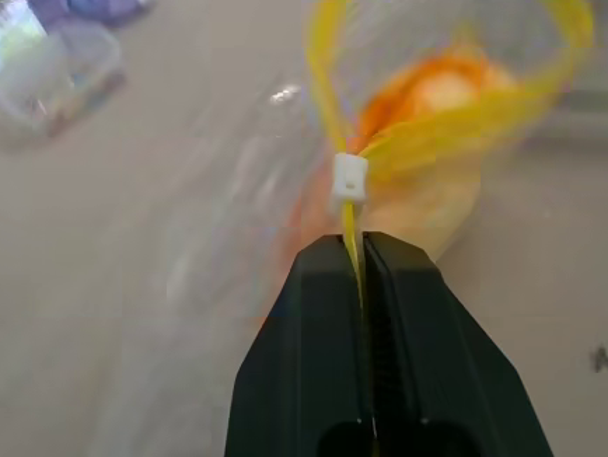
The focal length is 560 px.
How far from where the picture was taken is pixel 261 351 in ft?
0.228

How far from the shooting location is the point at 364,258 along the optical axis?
88 millimetres

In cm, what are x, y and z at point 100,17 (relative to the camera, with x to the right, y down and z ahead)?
(-18.6, -19.3, 49.6)

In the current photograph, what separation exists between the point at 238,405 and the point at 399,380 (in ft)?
0.061

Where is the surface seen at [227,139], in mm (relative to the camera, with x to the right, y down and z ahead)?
(-39, -45, 283)

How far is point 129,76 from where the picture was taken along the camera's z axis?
0.406 meters

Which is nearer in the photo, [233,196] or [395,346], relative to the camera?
[395,346]

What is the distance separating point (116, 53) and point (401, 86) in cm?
33.1

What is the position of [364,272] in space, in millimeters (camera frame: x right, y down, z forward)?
(9, 7, 86)

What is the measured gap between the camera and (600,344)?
0.481ft

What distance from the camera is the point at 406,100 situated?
5.47 inches

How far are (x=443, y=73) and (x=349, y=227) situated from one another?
0.068m

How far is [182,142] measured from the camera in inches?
11.83

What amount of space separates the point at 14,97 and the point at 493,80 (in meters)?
0.405

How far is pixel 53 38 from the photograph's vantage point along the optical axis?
0.441 meters

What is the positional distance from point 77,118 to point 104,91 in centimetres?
2.8

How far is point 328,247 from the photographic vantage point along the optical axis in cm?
8.8

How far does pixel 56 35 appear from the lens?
0.441m

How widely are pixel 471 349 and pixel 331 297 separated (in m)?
0.019
